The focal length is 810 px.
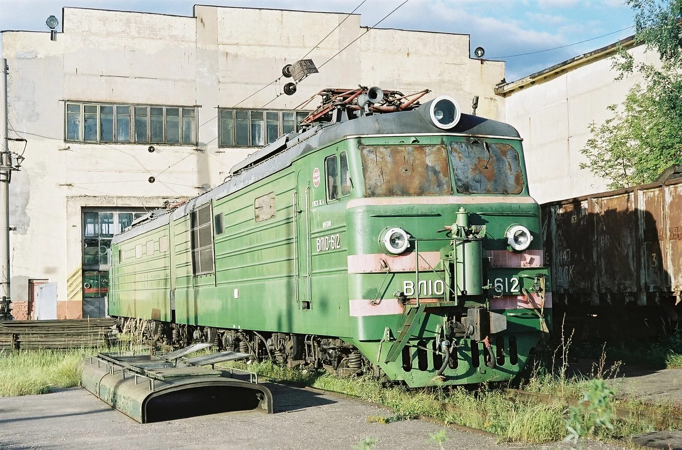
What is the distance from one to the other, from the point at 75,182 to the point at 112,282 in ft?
17.3

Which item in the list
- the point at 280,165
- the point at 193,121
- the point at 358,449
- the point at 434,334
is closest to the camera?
the point at 358,449

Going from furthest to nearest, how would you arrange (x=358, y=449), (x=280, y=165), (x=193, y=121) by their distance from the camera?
(x=193, y=121), (x=280, y=165), (x=358, y=449)

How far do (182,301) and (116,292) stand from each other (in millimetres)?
10171

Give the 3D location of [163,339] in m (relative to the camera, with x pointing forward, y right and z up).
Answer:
(20.77, -4.55, -2.94)

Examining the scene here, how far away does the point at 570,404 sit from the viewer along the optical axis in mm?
8641

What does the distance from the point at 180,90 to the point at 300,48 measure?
17.0 feet

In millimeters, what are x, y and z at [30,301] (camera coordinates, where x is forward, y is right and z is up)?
(30016, -11510, -2817)

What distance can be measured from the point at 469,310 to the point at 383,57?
26.0 metres

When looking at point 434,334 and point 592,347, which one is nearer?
point 434,334

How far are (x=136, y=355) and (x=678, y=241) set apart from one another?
30.0 feet

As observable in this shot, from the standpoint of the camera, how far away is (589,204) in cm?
1512

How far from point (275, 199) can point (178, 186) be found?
20865 millimetres

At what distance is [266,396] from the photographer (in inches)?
354

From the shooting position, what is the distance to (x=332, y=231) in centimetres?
955

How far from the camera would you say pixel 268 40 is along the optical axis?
32.6 meters

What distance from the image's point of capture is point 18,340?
17641 mm

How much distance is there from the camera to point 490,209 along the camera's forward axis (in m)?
9.34

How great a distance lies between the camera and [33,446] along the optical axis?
24.2 ft

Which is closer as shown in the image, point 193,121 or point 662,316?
point 662,316

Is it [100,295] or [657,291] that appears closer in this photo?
[657,291]

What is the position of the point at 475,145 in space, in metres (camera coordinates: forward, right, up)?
(9.72, 1.61, 0.96)

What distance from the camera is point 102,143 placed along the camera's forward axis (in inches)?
1216
